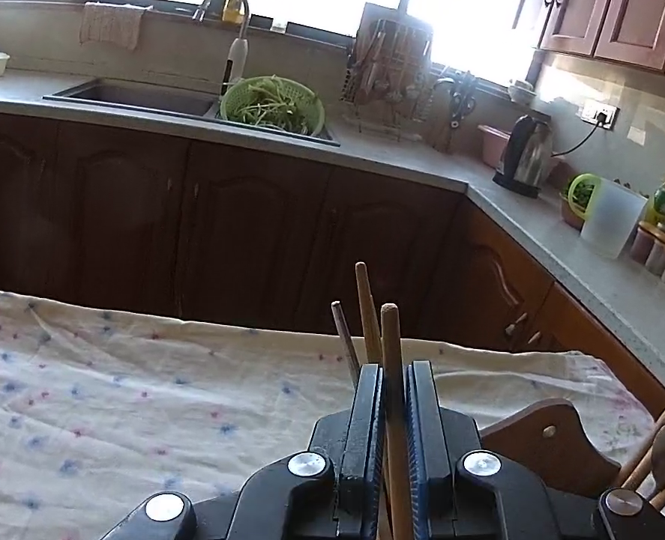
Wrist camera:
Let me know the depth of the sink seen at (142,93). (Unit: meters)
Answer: 1.314
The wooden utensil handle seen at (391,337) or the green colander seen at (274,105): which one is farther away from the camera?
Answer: green colander
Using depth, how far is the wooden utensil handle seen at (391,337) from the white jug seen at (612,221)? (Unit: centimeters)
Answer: 97.7
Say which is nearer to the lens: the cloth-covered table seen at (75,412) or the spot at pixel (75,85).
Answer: cloth-covered table seen at (75,412)
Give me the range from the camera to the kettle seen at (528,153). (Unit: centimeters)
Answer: 121.0
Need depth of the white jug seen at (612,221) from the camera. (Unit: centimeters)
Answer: 88.7
